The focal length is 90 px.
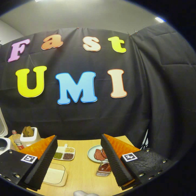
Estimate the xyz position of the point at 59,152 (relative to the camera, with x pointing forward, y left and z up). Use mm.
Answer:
(427, 225, -412)

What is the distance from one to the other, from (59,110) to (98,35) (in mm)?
992

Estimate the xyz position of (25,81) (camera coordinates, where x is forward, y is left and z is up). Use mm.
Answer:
(561, 622, 172)

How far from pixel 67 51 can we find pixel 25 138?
856mm

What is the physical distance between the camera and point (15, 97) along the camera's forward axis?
1.769 feet

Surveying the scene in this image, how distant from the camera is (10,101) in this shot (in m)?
0.515

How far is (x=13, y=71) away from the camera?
0.511 m

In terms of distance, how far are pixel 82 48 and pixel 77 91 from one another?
1.558 feet

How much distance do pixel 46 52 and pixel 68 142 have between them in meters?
0.937

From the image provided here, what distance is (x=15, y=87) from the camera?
0.533 m

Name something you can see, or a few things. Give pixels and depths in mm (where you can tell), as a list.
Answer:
- small bottle (16, 140): 306 mm
- small metal container (104, 169)
- pale rectangular dish (54, 175)
- wooden table (82, 168)
- white toaster (30, 137): 357 mm

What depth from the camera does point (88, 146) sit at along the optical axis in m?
0.555

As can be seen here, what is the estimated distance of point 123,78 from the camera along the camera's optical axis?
2.699 ft

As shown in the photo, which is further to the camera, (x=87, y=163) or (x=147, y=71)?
(x=147, y=71)

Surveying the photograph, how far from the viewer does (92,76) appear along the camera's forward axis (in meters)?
0.741

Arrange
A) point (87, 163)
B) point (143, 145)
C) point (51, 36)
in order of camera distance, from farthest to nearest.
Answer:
point (143, 145) > point (51, 36) > point (87, 163)

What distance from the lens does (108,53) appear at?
78.0cm

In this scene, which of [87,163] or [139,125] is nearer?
[87,163]
